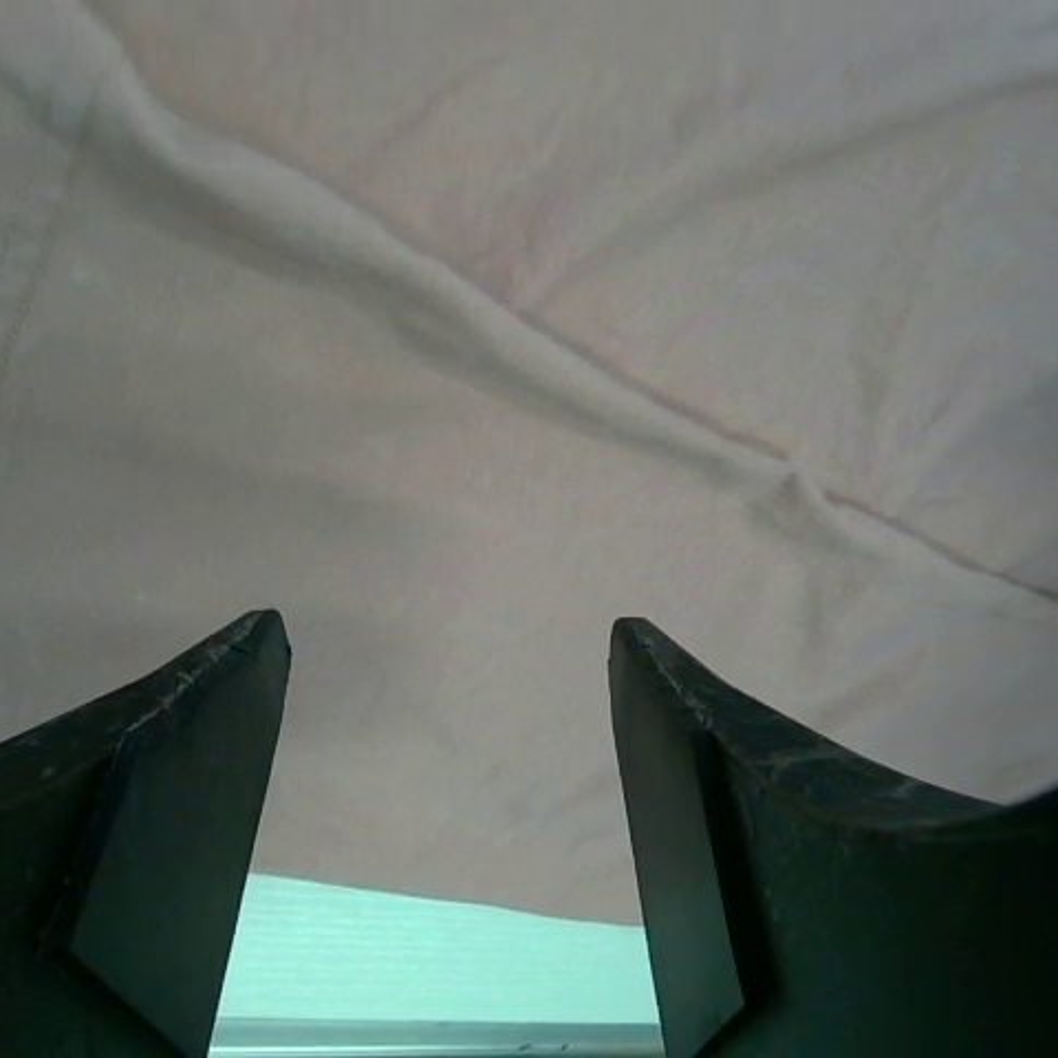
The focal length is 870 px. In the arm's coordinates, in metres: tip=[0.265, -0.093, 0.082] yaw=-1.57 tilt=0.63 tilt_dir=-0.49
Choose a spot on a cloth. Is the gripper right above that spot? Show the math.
Cloth: pixel (459, 336)
Where the gripper would land: (363, 518)
Gap right in the picture: about 0.023 m
Gap up in the picture: about 0.043 m
Picture right, in the arm's axes = (cos(yaw), sin(yaw)) = (cos(-1.57), sin(-1.57)) = (0.001, -1.000)
Picture up, in the arm's axes = (-sin(yaw), cos(yaw)) = (1.000, 0.001)
Move = gap right * picture right + gap up * picture up = 0.023 * (0.001, -1.000) + 0.043 * (1.000, 0.001) = (0.043, -0.023) m
Target = tip + move = (0.265, -0.093) + (0.043, -0.023) = (0.308, -0.116) m
Distance to move = sqrt(0.043^2 + (-0.023)^2) = 0.049 m
Lined up (within 0.02 m)? 0.049 >= 0.02, so no
